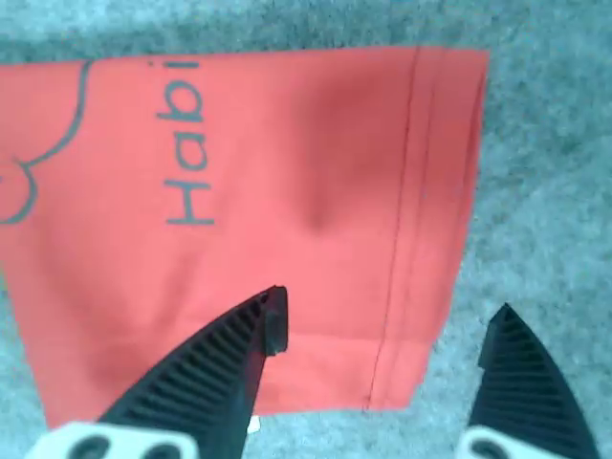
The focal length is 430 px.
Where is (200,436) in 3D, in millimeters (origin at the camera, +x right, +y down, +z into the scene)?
(-21, 38, 79)

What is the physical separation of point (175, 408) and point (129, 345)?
96 mm

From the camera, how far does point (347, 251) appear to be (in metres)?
0.168

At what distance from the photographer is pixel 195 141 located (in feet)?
0.492

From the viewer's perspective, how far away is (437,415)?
20.7 centimetres

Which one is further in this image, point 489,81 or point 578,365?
point 578,365

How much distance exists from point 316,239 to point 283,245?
0.043ft

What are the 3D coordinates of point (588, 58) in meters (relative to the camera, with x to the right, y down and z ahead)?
(0.091, -0.057, 0.143)

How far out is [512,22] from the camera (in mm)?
141

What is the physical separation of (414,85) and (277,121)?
1.87 inches

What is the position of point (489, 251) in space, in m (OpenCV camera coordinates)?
(0.069, 0.009, 0.173)

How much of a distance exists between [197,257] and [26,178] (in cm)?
6.5

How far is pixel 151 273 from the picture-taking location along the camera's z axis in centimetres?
16.5

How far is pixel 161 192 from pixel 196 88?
0.129 ft

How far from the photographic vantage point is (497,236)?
17.0 cm

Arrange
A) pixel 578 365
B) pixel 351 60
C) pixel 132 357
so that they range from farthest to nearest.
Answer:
pixel 578 365, pixel 132 357, pixel 351 60

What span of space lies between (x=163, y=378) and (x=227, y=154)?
0.084 m

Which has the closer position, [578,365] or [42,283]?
[42,283]

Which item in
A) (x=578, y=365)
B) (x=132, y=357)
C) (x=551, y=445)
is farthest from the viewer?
(x=578, y=365)

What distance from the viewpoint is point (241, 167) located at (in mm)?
154

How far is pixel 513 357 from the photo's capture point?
96 millimetres

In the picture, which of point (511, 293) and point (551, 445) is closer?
point (551, 445)

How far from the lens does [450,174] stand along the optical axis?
15.4cm
